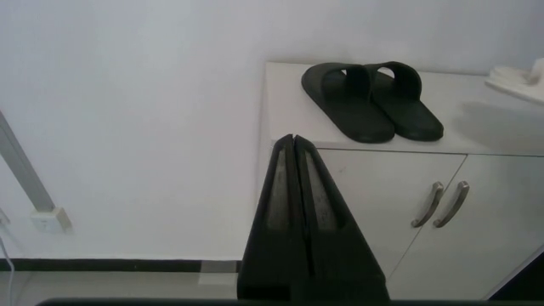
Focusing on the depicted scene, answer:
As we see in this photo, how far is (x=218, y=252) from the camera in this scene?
0.823m

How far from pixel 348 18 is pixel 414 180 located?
0.314 metres

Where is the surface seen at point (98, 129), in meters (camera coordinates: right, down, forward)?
(-0.359, -0.052, 0.572)

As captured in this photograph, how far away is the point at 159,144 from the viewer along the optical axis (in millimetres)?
602

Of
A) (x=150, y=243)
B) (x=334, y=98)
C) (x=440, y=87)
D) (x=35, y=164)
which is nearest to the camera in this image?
(x=334, y=98)

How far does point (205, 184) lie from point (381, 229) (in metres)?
0.420

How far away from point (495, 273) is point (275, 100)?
52.8cm

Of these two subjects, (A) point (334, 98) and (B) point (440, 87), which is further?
(B) point (440, 87)

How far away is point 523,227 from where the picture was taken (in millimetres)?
425

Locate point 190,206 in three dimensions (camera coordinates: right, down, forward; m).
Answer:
(-0.203, 0.133, 0.706)

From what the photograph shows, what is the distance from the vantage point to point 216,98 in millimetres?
550

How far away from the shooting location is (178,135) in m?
0.591

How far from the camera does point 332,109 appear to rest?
0.342 m

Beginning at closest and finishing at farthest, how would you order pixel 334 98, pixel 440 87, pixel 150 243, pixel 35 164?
pixel 334 98 → pixel 440 87 → pixel 35 164 → pixel 150 243

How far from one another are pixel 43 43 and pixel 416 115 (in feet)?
2.010

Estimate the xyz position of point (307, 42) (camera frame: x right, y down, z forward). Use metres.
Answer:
(0.070, -0.206, 0.506)

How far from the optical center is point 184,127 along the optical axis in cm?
58.2

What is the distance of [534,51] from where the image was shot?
0.553 meters

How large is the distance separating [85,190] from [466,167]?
0.767 m

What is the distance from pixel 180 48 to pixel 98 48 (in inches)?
5.70

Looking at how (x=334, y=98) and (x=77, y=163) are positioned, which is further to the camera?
(x=77, y=163)

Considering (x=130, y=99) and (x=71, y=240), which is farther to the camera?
(x=71, y=240)

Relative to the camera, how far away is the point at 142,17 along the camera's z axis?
463 millimetres
